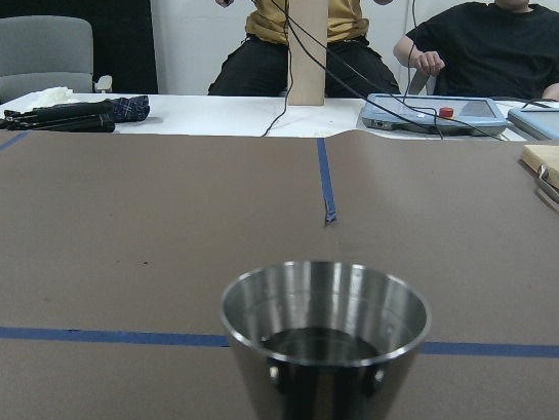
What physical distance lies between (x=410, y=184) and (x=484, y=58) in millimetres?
1495

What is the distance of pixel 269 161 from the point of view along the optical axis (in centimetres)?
55.6

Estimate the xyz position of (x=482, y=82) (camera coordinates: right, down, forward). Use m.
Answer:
(0.739, -0.463, 1.735)

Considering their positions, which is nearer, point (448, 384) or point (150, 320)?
point (448, 384)

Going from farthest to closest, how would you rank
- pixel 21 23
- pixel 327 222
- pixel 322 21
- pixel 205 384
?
pixel 21 23
pixel 322 21
pixel 327 222
pixel 205 384

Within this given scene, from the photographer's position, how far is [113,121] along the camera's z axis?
38.90 inches

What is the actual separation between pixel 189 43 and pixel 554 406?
2.365 meters

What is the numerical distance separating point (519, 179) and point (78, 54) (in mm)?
2143

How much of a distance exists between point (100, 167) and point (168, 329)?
30.0 cm

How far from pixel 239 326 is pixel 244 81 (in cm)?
132.0

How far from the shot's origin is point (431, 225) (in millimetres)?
418

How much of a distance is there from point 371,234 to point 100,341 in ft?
0.744

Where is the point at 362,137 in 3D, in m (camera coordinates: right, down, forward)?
(0.109, -0.096, 0.626)

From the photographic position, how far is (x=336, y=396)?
158mm

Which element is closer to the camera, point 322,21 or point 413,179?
point 413,179

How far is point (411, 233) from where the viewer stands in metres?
0.405

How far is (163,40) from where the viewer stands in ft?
7.650

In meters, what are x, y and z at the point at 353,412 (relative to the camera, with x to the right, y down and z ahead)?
(0.025, 0.070, 0.165)

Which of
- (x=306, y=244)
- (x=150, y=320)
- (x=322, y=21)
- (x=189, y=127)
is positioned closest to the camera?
(x=150, y=320)

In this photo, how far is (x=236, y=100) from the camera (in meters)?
1.261

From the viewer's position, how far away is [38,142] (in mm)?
615

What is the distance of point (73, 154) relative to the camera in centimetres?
57.1
